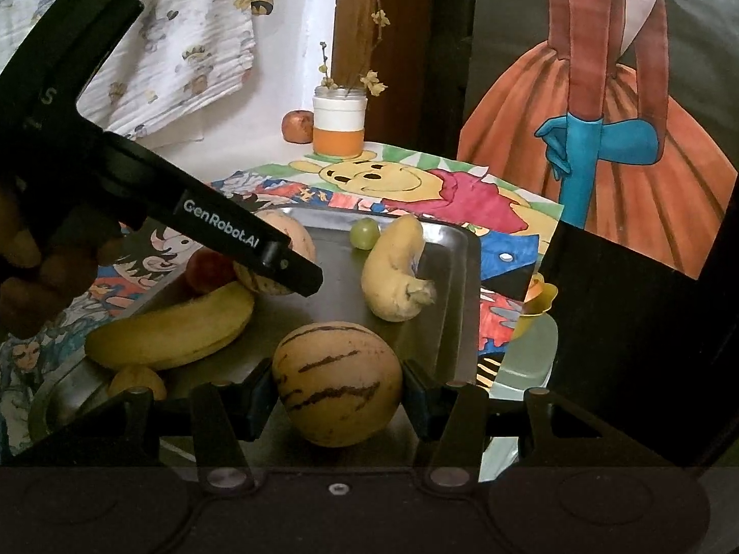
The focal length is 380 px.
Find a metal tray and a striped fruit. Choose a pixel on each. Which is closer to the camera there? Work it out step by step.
Metal tray: at (443, 337), depth ≈ 21.3 cm
Striped fruit: at (338, 376), depth ≈ 11.4 cm
Comparison: 11.4 < 21.3
Closer: striped fruit
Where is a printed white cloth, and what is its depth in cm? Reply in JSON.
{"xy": [135, 96], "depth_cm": 41.1}
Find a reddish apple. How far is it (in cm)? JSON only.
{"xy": [208, 271], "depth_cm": 24.1}
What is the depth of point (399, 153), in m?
0.581
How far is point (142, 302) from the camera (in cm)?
22.0
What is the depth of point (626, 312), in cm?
64.3
